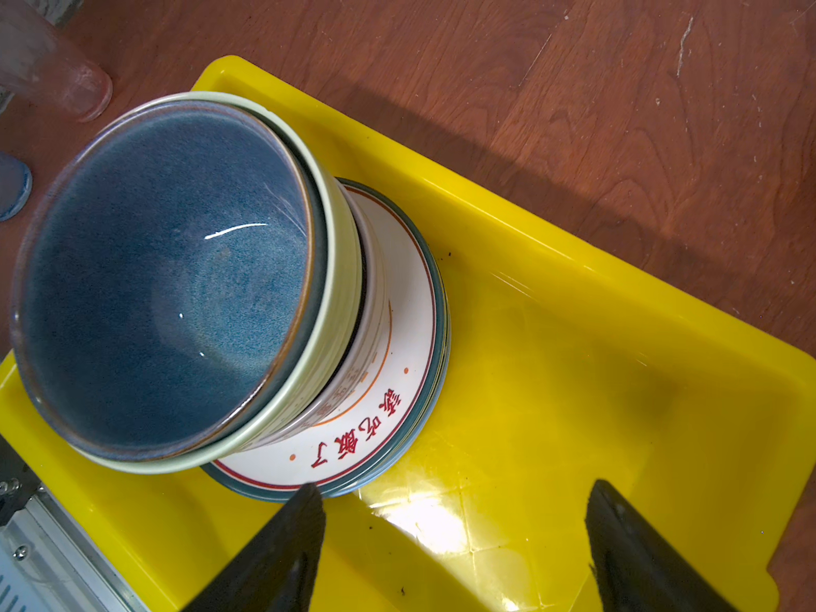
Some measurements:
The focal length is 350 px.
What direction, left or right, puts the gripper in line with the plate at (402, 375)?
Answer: Left, I think.
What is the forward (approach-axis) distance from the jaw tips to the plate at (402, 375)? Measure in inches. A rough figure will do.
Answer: I'd say 5 in.
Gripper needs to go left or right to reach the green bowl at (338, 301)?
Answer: I'd say left.
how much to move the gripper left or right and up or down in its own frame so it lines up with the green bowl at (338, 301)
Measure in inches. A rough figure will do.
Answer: Move 2 in left and 1 in up.
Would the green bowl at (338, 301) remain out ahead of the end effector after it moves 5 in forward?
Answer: No
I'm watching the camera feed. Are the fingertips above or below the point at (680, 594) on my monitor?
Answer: The fingertips appear above the point at (680, 594) in the image.
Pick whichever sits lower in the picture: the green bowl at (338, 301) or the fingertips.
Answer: The fingertips are lower in the picture.
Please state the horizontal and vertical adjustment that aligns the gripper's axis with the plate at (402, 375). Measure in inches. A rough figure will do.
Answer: It's 1 in left and 2 in down.
